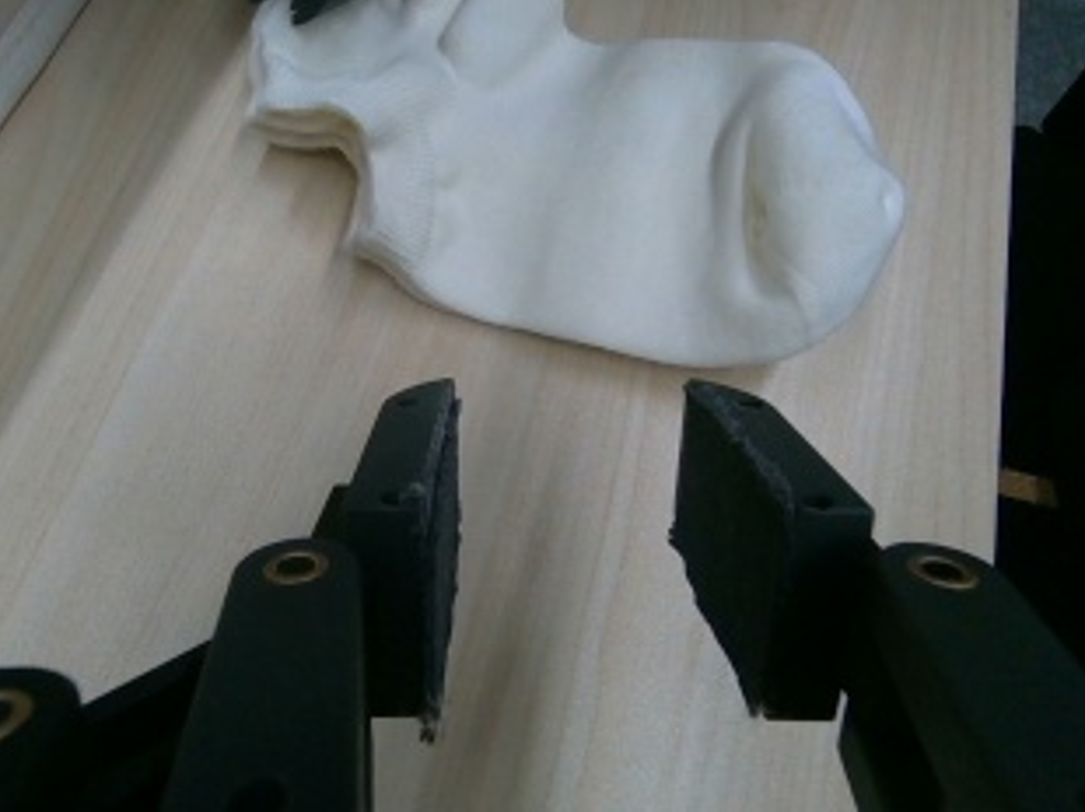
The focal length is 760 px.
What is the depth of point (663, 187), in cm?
18.5
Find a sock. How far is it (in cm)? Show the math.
Pixel: (631, 197)
Edge pixels: (252, 67), (882, 256)
Size in pixels = √((882 − 252)² + (256 − 67)²) = 658 px
Physical size ≈ 15.0 cm
Depth = focal length × physical size / size in pixels = 760 × 15.0 / 658 = 17.3 cm
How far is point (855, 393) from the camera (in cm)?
17.4
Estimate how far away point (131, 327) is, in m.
0.161
